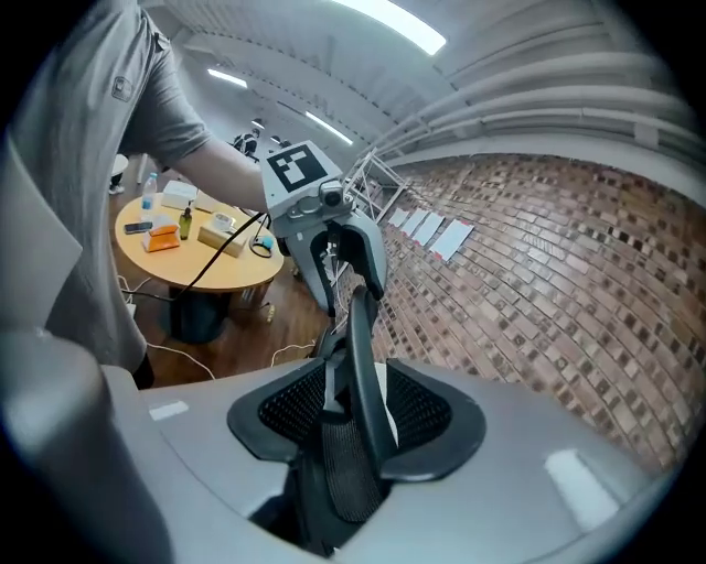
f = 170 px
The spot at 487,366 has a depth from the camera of 22 in.
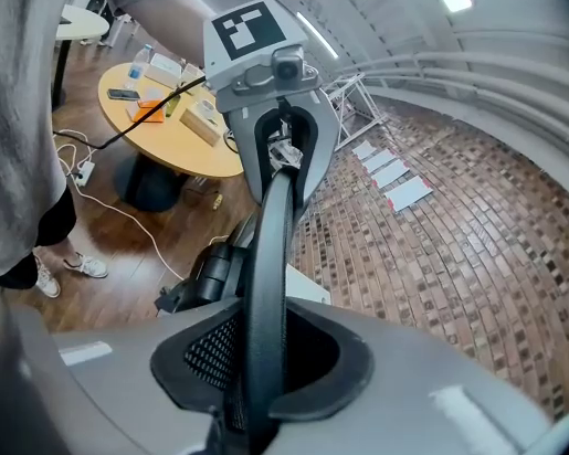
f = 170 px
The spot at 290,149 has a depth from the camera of 86 in.
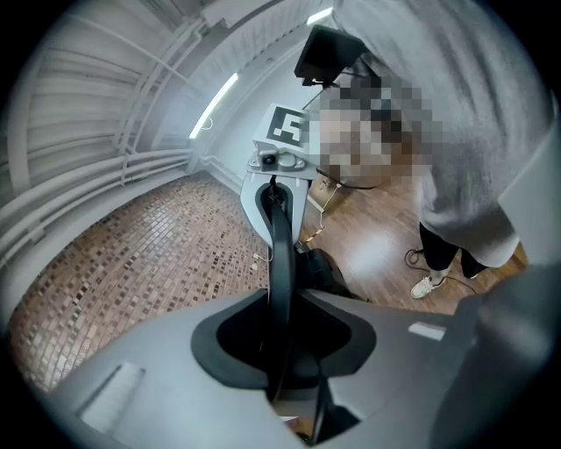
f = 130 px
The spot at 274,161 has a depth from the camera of 7 in.
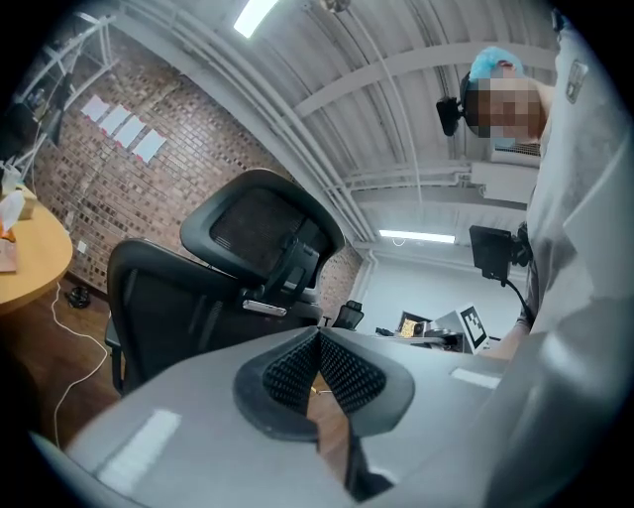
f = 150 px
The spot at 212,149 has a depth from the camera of 46 in.
